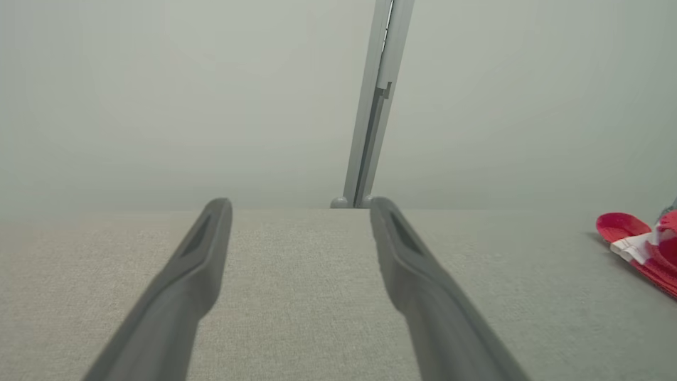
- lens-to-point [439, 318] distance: 0.071 m.
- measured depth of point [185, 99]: 0.507 m.
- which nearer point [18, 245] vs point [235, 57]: Point [18, 245].
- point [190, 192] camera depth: 0.599 m.
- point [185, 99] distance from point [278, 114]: 0.148 m.
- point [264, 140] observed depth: 0.583 m.
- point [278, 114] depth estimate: 0.566 m.
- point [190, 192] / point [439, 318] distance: 0.597 m.
